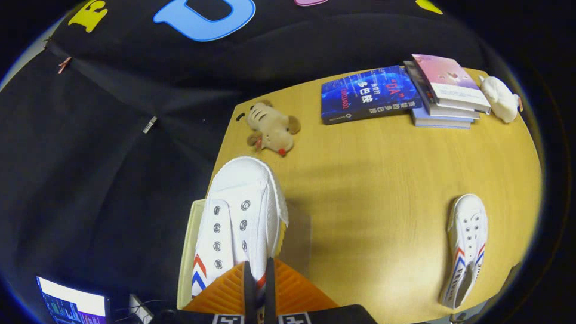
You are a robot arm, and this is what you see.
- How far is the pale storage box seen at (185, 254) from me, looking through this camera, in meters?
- About 0.30 m
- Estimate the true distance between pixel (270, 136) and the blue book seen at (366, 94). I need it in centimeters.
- About 29 cm
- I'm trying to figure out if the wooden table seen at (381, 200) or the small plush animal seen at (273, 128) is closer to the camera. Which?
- The wooden table
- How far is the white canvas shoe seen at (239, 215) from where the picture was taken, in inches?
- About 6 in
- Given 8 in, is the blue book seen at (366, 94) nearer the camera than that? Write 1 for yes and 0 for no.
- 0
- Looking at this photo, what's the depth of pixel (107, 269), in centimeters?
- About 44 cm
